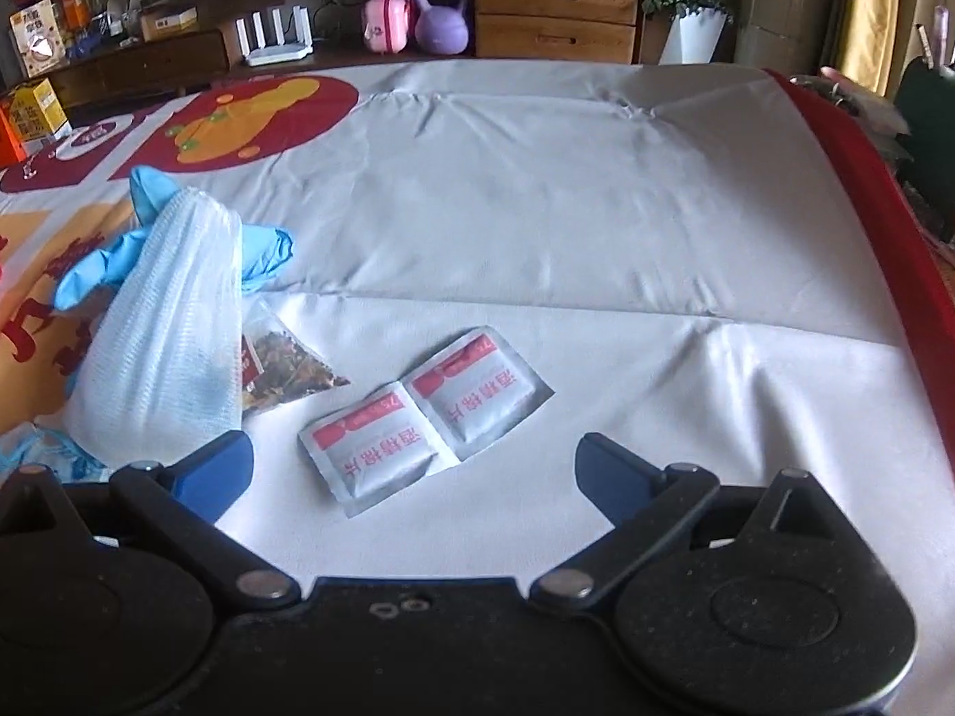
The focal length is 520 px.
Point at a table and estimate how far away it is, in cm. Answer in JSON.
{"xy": [567, 206], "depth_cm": 31.9}
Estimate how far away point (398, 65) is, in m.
0.535
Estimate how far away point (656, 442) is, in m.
0.195
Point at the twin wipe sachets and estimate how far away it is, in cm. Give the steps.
Location: (429, 412)
Opposite edges: (324, 479), (525, 362)
Span in the image = √((525 − 324)² + (479 − 362)²) = 233 px
Actual span ≈ 10.0 cm
Depth = focal length × actual span ÷ span in the image = 520 × 10.0 ÷ 233 = 22.3 cm
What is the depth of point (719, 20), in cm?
125.8
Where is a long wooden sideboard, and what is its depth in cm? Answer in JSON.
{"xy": [560, 13], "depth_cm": 133.1}
